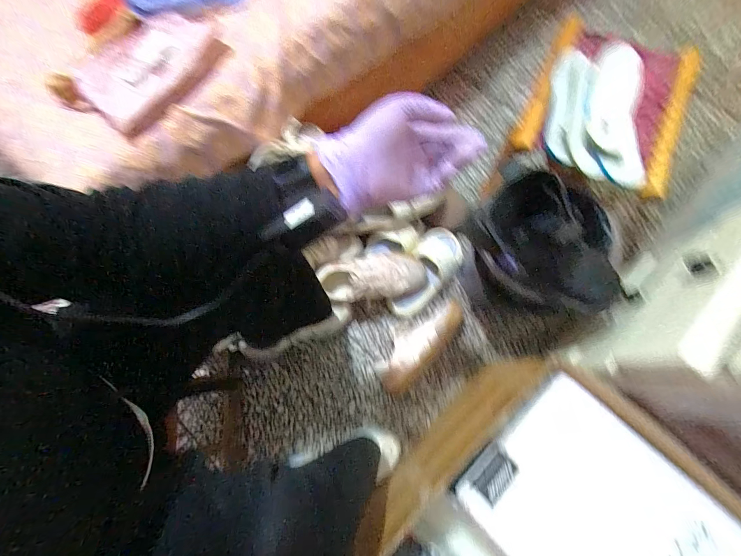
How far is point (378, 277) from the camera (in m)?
0.651
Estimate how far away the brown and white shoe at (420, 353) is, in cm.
69.1
